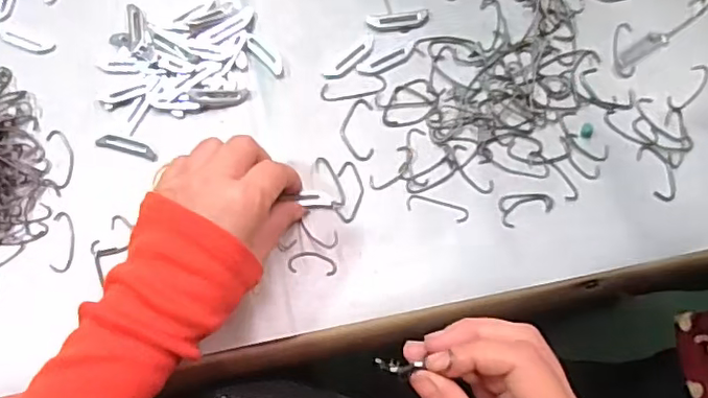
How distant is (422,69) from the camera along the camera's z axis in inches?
16.21

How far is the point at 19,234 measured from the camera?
1.193 ft

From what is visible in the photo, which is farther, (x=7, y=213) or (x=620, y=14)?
(x=620, y=14)

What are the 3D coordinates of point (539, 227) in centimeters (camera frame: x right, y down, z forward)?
(11.5, 1.9, 39.6)

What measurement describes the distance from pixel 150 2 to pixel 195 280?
209 millimetres

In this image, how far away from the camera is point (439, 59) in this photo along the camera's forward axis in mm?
415

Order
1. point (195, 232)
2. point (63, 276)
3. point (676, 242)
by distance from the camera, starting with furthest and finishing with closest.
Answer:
point (676, 242) > point (63, 276) > point (195, 232)

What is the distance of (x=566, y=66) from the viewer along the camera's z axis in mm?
421

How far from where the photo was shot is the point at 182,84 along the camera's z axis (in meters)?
0.389

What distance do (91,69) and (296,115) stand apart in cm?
14.1

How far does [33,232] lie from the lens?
1.202ft

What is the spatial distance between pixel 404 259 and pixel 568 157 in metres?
0.126

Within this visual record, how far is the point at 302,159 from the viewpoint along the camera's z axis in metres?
0.390

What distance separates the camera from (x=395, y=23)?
416mm

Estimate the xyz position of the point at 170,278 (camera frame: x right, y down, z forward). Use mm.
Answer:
(-94, 40, 295)

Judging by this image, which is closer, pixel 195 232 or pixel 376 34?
pixel 195 232

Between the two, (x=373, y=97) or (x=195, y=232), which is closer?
(x=195, y=232)

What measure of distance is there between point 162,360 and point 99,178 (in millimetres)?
146

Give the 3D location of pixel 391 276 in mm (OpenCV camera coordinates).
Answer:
(22, 50, 384)

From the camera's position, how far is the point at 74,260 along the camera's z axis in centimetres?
36.6

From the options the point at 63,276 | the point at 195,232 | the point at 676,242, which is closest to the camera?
the point at 195,232

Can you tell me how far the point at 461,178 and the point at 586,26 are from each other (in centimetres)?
13.4

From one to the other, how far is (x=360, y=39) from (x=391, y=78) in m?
0.034
